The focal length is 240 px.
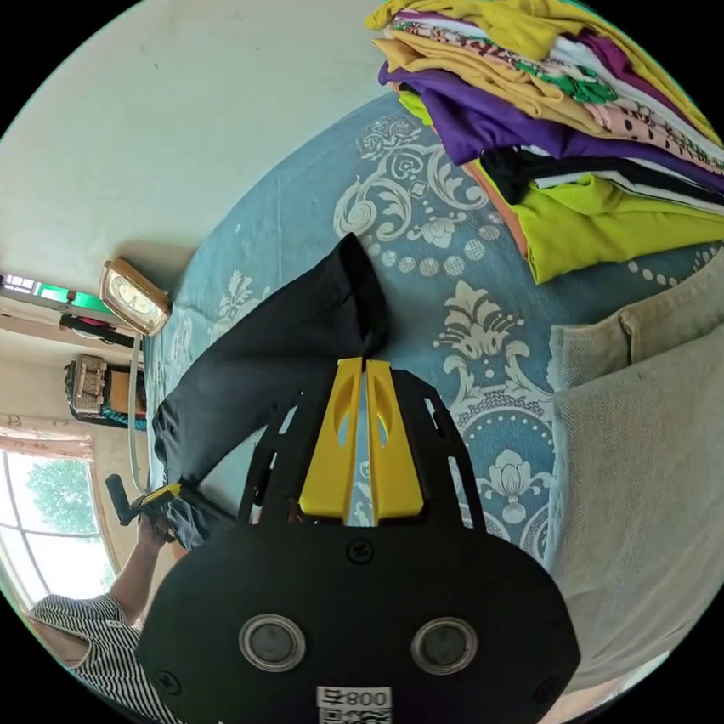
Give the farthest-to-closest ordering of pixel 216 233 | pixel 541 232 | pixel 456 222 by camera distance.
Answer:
pixel 216 233
pixel 456 222
pixel 541 232

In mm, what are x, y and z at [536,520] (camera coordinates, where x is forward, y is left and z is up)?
(123, -130, -116)

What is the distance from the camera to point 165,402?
0.582 m

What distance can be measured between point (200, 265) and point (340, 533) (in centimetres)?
77.1

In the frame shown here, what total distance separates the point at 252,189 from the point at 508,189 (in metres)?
0.591

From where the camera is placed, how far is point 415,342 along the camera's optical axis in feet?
0.659

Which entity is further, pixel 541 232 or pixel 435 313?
pixel 435 313

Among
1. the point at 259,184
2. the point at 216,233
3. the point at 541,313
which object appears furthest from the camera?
the point at 216,233

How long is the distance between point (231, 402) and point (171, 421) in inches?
16.15

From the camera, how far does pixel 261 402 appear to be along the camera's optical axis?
30.6cm

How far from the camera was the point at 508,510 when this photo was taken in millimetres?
137

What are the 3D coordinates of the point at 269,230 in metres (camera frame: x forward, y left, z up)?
(0.370, 0.164, 0.234)

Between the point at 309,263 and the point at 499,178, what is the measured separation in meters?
0.244

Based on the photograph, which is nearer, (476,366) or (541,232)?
(541,232)

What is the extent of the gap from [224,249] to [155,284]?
0.557m

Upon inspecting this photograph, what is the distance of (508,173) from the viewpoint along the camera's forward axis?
101mm

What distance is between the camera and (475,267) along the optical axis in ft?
0.588

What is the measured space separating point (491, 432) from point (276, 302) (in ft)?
0.972

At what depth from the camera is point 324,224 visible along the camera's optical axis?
293mm

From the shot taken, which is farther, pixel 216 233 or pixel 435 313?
pixel 216 233

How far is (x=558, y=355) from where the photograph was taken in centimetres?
10.5

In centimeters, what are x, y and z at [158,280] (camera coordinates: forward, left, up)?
(70.1, 79.5, 32.2)

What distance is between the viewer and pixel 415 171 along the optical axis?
0.742 feet
